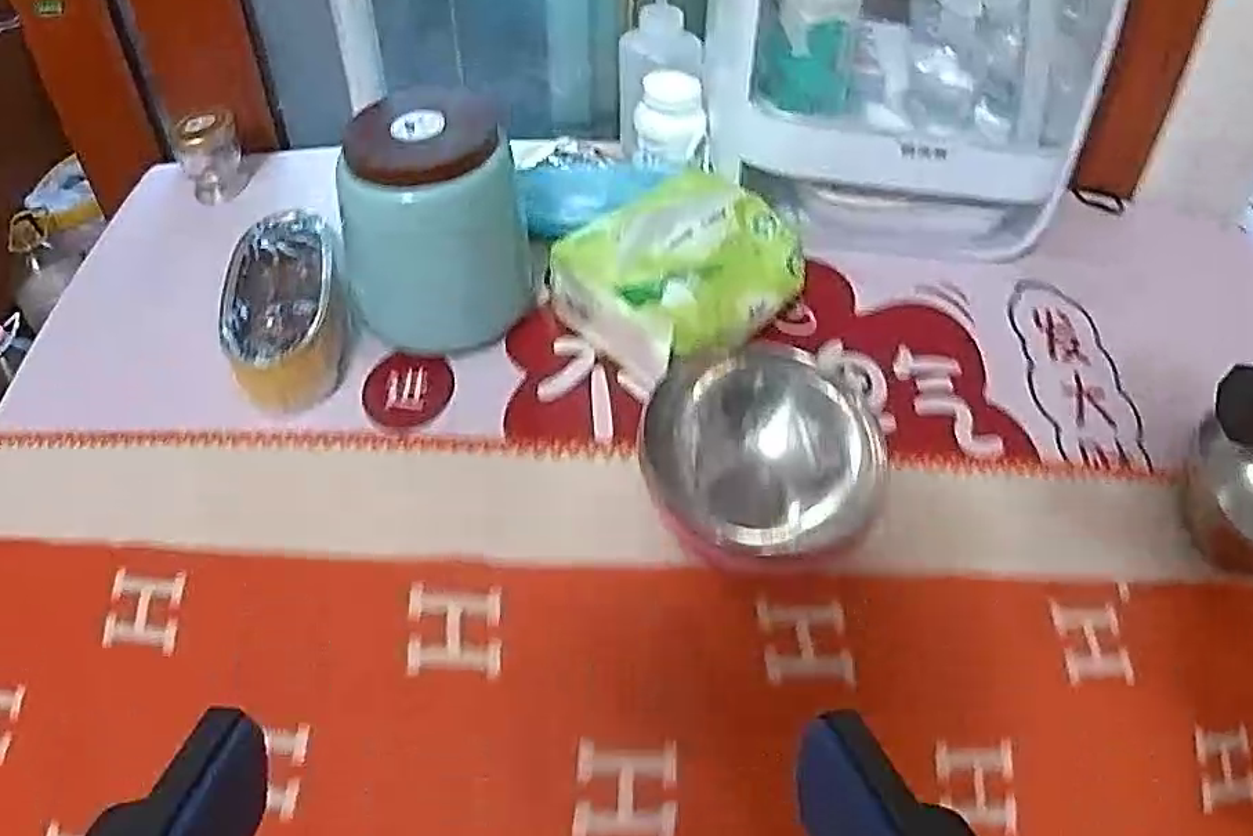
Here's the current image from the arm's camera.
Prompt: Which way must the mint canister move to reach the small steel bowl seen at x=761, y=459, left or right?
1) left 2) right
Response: 2

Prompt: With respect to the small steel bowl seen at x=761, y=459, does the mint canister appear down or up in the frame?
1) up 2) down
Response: 1

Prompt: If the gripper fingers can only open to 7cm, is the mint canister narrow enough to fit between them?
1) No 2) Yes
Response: 1

